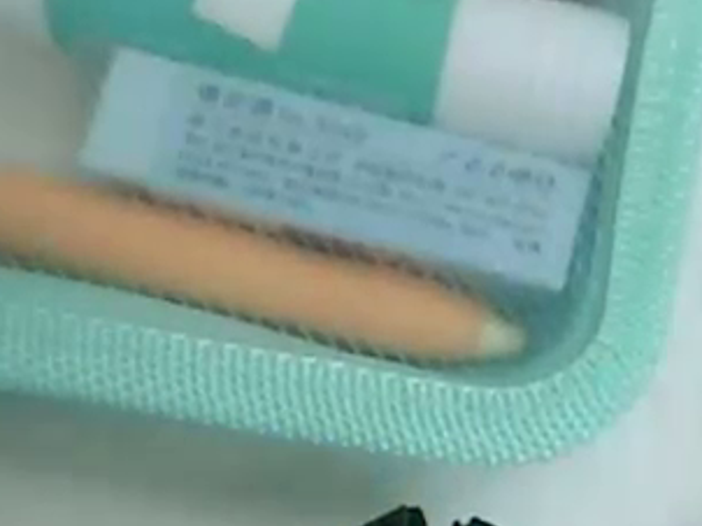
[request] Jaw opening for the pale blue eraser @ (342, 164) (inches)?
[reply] 0.8
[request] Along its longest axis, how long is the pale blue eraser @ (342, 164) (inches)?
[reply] 3.0
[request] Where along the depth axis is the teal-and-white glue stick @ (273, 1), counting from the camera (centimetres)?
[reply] 16.1
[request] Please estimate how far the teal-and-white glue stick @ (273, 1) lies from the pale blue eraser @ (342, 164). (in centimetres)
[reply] 2.6
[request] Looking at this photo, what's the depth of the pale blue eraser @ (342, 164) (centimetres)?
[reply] 16.5
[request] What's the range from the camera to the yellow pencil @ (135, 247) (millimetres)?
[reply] 159
